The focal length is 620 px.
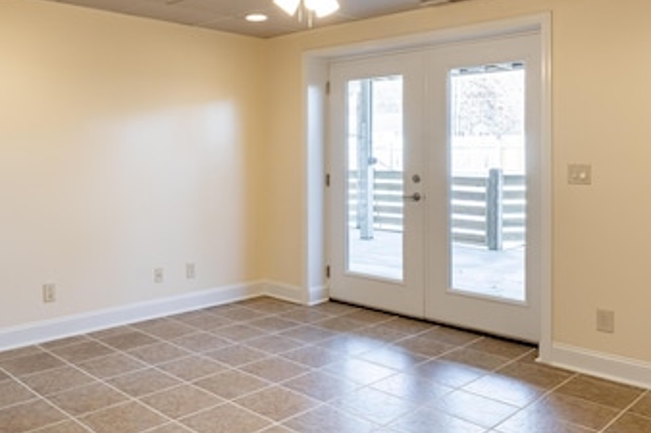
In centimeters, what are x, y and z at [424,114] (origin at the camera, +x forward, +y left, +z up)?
(503, -76, 81)

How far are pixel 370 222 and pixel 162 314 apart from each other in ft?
6.32

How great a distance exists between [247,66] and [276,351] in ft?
8.77

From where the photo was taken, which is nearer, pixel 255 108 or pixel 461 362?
pixel 461 362

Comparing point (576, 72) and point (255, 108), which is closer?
point (576, 72)

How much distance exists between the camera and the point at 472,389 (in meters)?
3.78

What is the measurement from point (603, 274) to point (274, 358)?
82.3 inches

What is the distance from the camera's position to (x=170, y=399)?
339cm

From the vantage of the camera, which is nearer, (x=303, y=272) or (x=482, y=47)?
(x=482, y=47)

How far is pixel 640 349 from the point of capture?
4.03m

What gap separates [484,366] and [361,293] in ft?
5.14

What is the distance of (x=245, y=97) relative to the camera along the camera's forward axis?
5.61 meters

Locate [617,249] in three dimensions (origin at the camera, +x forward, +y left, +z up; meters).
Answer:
(4.06, -1.71, -0.18)

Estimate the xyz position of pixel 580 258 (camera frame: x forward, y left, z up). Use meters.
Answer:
(4.20, -1.55, -0.25)

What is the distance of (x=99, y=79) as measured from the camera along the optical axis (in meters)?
4.44

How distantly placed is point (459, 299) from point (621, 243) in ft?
4.26

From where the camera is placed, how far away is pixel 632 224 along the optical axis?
4000 millimetres

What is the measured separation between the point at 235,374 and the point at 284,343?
703mm

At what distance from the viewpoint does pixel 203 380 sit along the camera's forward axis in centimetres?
370

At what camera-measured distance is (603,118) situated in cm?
403

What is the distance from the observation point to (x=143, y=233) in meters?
4.86
